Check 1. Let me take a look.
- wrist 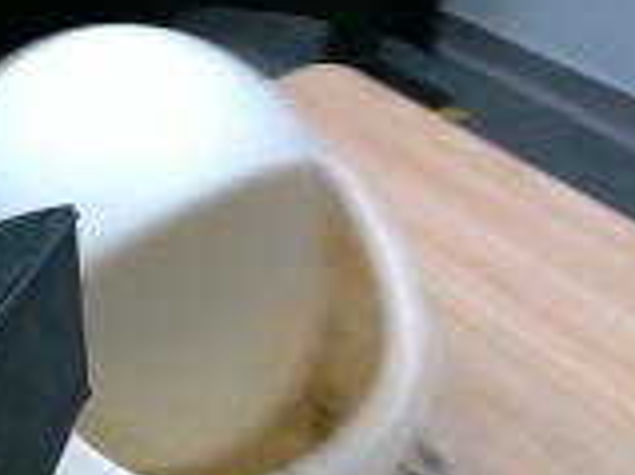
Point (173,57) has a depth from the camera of 22.0 cm.
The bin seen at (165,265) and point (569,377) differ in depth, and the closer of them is the bin seen at (165,265).
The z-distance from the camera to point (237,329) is 22.4 cm.
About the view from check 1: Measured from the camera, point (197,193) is 20.0 cm away.
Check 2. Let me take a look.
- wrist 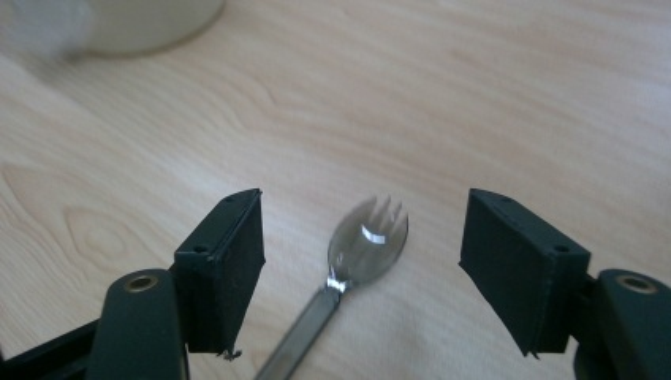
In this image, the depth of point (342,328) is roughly 14.5 cm.
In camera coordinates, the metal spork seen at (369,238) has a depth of 16.5 cm.
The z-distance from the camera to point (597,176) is 18.1 cm.
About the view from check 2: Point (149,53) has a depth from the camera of 24.6 cm.
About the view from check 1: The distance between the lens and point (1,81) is 20.9 cm.
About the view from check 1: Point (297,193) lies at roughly 22.3 cm from the camera.
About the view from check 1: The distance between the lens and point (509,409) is 39.8 cm.
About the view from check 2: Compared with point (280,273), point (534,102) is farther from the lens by 5.3 cm.
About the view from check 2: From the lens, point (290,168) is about 18.9 cm away.
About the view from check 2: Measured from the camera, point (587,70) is 22.6 cm away.
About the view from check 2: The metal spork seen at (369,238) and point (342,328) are 4.3 cm apart.
